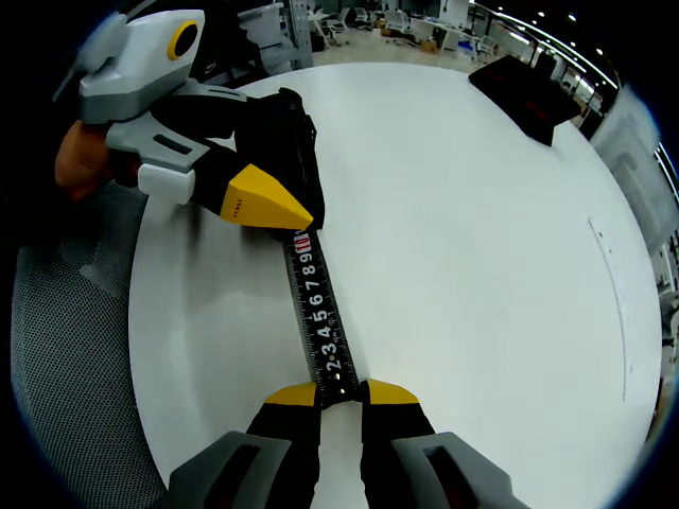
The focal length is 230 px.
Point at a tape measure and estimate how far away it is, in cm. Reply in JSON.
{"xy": [329, 355], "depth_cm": 11.0}
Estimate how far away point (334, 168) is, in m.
0.182
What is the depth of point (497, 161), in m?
0.187
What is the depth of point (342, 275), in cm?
14.9
